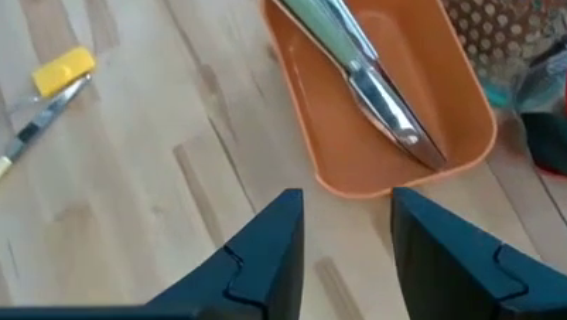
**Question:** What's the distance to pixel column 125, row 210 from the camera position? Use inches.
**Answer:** around 17.0 inches

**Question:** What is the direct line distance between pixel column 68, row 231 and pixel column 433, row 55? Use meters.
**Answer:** around 0.363 meters

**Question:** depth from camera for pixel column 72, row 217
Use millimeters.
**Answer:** around 434 millimeters

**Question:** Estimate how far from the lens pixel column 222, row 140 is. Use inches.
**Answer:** around 17.3 inches

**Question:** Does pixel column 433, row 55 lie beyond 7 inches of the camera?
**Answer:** yep

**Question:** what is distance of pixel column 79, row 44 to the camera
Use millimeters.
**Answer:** around 480 millimeters

